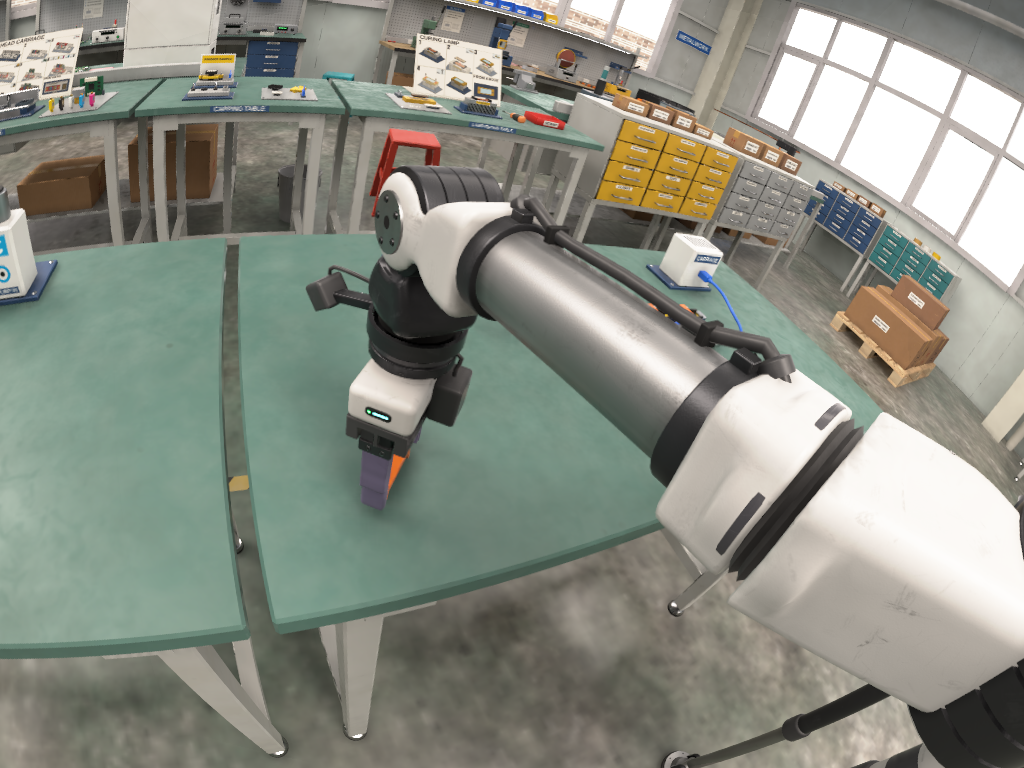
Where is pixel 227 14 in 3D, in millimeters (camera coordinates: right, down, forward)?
(-2438, -3167, 3027)

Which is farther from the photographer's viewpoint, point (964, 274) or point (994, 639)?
point (964, 274)

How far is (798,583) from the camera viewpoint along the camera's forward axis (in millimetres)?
117

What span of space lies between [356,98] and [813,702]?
2569 millimetres

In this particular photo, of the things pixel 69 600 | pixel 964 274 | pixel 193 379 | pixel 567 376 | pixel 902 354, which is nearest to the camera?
pixel 567 376

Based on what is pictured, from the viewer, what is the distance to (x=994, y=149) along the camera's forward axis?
310.0 centimetres

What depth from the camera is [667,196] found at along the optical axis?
256.3cm

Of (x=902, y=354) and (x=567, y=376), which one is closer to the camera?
(x=567, y=376)

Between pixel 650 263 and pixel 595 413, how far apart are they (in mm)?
553

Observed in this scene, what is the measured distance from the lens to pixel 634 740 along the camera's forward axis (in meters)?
1.000

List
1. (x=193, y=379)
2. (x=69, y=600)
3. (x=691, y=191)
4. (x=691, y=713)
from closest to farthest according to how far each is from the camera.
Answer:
(x=69, y=600) < (x=193, y=379) < (x=691, y=713) < (x=691, y=191)

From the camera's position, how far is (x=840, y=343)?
11.274ft

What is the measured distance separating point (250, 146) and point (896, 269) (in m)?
6.071

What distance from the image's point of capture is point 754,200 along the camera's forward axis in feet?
9.421

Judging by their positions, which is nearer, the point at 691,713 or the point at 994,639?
the point at 994,639

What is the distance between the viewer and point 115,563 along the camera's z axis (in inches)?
11.37

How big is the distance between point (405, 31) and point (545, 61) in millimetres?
1693

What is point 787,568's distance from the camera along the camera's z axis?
11.9 cm

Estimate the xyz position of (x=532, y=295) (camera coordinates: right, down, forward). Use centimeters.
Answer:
(0.8, -3.6, 20.6)

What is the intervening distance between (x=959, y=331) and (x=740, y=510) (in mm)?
6038

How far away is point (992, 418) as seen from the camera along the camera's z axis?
3331 mm

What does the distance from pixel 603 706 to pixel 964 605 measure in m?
1.224

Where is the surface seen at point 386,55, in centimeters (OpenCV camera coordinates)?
(-131.1, -343.1, 439.8)
